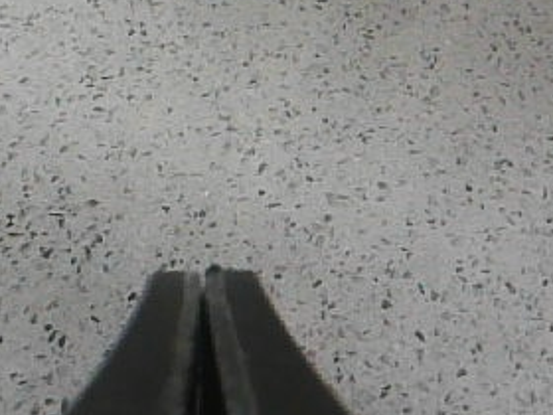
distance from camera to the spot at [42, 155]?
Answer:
It's 24 centimetres away.
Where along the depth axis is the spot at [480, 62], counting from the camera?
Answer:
About 29 centimetres.
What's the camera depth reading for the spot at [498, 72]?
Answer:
The depth is 28 centimetres.
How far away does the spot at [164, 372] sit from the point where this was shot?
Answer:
Maybe 9 centimetres.
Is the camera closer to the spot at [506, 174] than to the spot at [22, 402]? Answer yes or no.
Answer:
no
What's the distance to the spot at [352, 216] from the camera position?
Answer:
25 centimetres or so.
